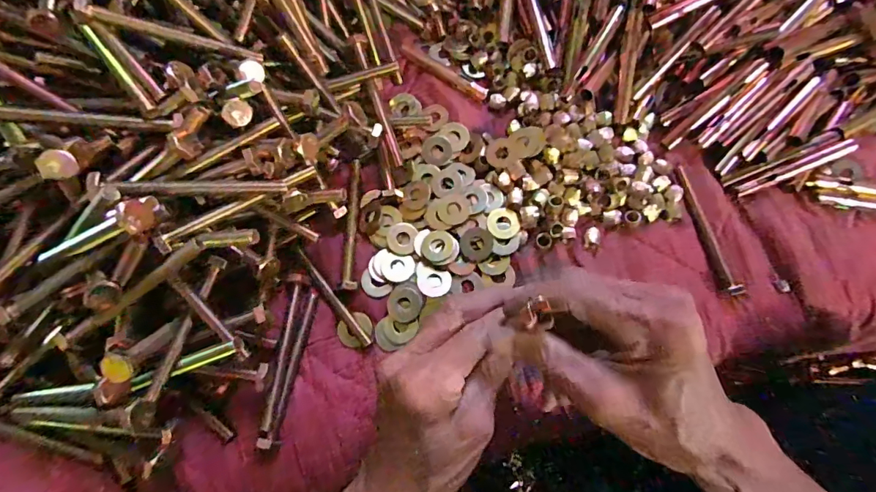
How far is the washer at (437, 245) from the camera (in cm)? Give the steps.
Endpoints: (421, 247), (458, 247)
Physical span: about 2.7 cm
Span in the image = 458 - 421 = 37 px
Focal length: about 460 px
Depth = focal length * physical span / span in the image = 460 * 2.7 / 37 = 33.6 cm
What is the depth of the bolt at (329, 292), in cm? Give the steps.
Endpoints: (294, 248), (370, 346)
Physical span: about 9.0 cm
Span in the image = sqrt((370 - 294)^2 + (346 - 248)^2) = 124 px
Depth = focal length * physical span / span in the image = 460 * 9.0 / 124 = 33.4 cm
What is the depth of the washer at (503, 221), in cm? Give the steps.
Endpoints: (486, 223), (520, 223)
Physical span: about 2.5 cm
Span in the image = 520 - 486 = 34 px
Depth = focal length * physical span / span in the image = 460 * 2.5 / 34 = 33.8 cm
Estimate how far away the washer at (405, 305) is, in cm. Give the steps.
Endpoints: (405, 283), (405, 323)
Physical span: about 2.9 cm
Span in the image = 323 - 283 = 40 px
Depth = focal length * physical span / span in the image = 460 * 2.9 / 40 = 33.4 cm
